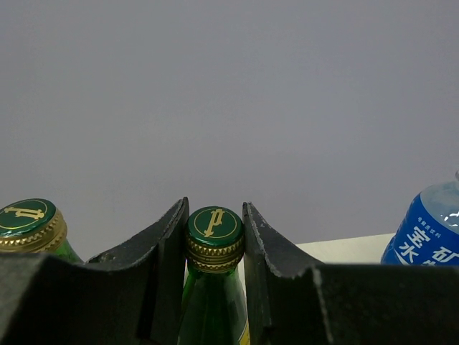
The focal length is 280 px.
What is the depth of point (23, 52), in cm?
30.6
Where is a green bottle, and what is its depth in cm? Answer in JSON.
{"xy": [214, 310], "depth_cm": 13.3}
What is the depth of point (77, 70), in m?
0.323
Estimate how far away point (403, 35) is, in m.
0.366
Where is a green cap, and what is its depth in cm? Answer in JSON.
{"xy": [214, 236], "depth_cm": 11.8}
